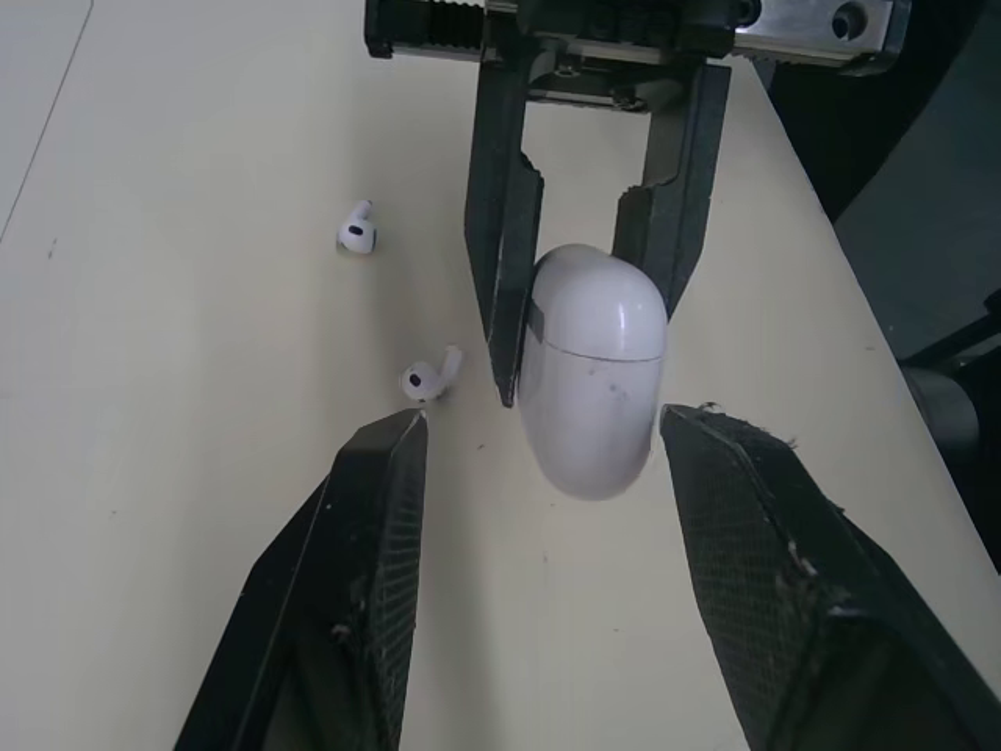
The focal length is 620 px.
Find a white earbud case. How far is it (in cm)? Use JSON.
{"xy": [590, 368], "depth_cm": 9.2}
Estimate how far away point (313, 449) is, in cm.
21.3
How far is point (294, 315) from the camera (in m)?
0.238
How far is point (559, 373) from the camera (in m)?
0.096
